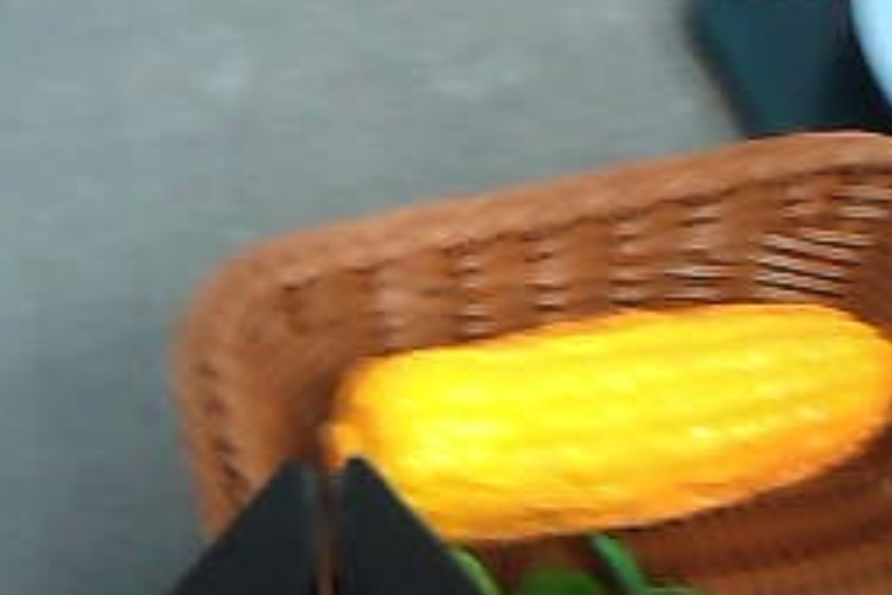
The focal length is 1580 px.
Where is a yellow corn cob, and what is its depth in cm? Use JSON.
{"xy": [624, 418], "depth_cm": 34.2}
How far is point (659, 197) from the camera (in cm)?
37.9
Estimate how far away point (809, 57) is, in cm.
50.1
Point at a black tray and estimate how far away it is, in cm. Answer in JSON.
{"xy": [771, 15], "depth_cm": 51.5}
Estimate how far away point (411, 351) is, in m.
0.382
